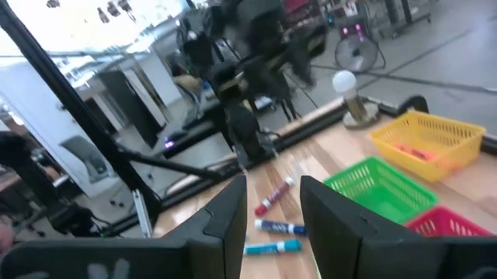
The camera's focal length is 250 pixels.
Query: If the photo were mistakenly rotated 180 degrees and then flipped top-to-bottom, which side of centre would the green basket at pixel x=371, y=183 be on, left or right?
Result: Left.
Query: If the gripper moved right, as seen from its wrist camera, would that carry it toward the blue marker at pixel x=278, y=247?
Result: Yes.
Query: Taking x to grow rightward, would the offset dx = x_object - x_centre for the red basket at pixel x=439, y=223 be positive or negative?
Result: Positive.
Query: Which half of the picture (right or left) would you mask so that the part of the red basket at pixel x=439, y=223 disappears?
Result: Right.
